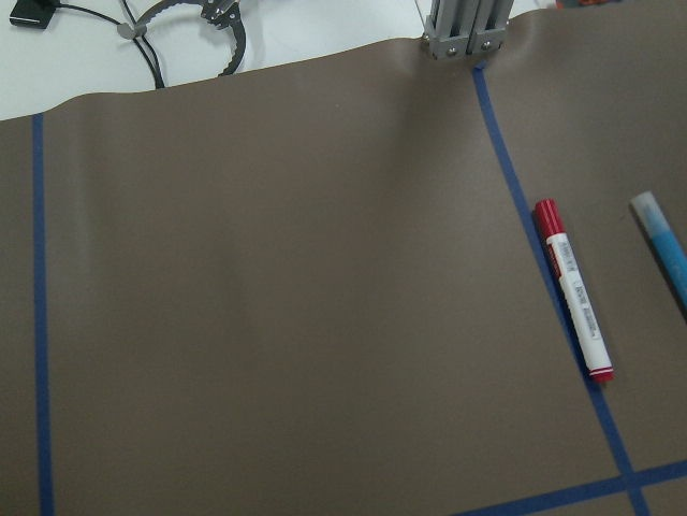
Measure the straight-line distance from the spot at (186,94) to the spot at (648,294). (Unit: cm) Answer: ~42.7 centimeters
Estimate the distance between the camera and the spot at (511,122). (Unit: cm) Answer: ~43.6 centimeters
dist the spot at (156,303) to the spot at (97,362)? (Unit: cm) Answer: ~6.1 centimeters
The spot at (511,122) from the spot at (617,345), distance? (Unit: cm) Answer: ~20.4 centimeters
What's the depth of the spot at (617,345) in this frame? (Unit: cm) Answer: ~37.0 centimeters
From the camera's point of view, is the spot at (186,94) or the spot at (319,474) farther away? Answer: the spot at (186,94)
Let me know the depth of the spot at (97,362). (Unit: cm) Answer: ~38.2 centimeters
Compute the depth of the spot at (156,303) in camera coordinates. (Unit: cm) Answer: ~39.6 centimeters
